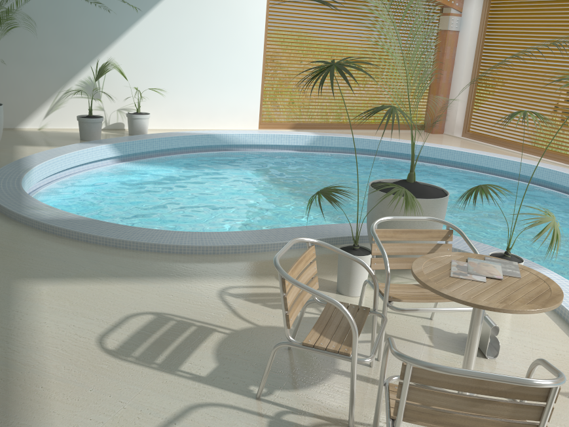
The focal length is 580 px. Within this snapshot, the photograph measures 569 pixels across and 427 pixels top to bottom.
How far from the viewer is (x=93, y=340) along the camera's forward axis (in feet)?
11.1

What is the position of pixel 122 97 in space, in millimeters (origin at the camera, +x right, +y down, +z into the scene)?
(-2869, -2062, 10177)

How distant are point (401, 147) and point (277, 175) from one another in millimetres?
3084

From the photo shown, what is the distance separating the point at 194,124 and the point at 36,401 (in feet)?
27.8

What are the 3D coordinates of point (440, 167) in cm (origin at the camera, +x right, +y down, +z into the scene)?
(283, -84, 1059)

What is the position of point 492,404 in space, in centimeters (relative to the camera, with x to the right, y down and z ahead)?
(75, 68, 212)

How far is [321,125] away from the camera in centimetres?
1216

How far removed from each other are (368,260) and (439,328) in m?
0.67

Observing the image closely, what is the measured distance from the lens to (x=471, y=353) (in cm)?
297

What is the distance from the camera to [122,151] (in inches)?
350

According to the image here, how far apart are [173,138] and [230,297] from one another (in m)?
6.08

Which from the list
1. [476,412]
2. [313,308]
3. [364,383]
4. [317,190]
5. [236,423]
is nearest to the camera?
[476,412]

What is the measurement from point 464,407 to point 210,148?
8665mm

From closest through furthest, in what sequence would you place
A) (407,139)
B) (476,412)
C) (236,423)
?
(476,412), (236,423), (407,139)

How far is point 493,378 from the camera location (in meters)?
1.99

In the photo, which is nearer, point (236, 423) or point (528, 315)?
point (236, 423)

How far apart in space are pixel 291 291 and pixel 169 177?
5.74m

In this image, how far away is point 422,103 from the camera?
1774cm

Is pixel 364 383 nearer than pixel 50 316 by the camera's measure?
Yes

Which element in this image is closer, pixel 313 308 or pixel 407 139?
pixel 313 308

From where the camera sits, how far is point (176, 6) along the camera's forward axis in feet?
33.1

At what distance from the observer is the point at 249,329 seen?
3665mm

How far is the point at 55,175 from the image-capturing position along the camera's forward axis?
774 centimetres
